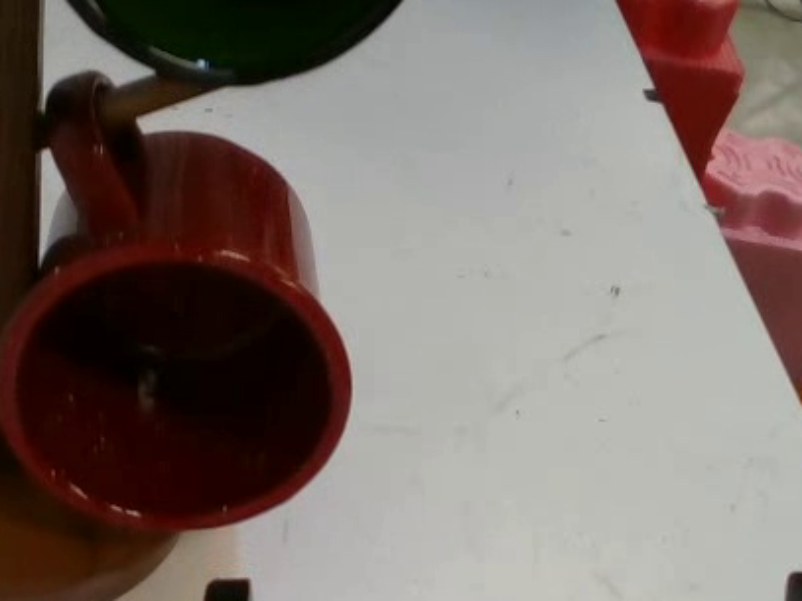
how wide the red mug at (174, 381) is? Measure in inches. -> 3.3 inches
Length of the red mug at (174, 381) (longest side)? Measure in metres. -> 0.122 metres
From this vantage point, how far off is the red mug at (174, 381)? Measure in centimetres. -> 41.1 centimetres
